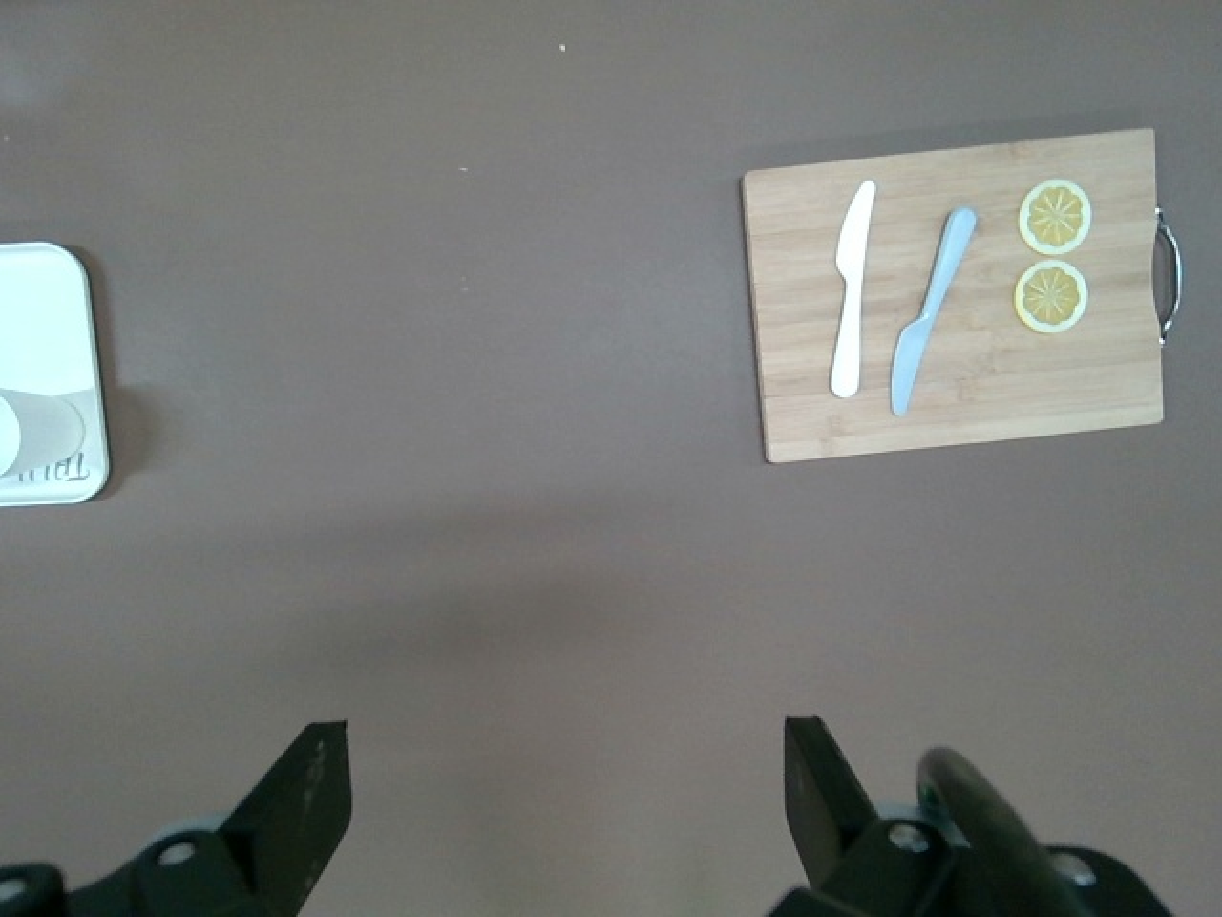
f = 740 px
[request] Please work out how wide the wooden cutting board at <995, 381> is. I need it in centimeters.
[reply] It's about 32.6 centimeters across.
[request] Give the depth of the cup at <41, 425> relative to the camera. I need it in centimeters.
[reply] It's roughly 58.7 centimeters from the lens.
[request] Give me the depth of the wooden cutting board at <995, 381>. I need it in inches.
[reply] Its depth is about 24.0 inches.
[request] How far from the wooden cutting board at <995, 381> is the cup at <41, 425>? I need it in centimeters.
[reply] About 77.7 centimeters, straight-line.
